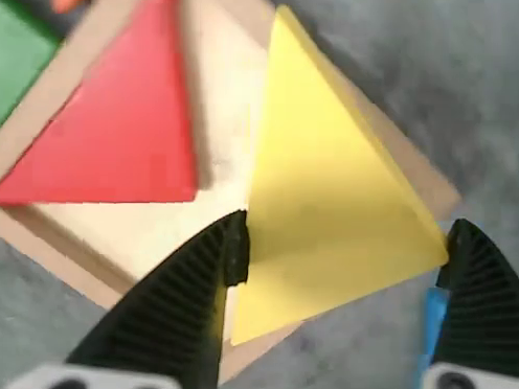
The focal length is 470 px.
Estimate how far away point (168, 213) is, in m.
0.167
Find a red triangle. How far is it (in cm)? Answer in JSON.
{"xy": [115, 145], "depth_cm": 14.9}
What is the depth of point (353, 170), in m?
0.110
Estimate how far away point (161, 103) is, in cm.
14.4
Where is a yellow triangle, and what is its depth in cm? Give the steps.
Location: (340, 227)
Endpoints: (253, 174), (415, 194)
Size in pixels = sqrt((415 - 253)^2 + (194 - 174)^2) = 163 px
Actual size: about 4.0 cm
Distance = focal length * actual size / size in pixels = 470 * 4.0 / 163 = 11.5 cm
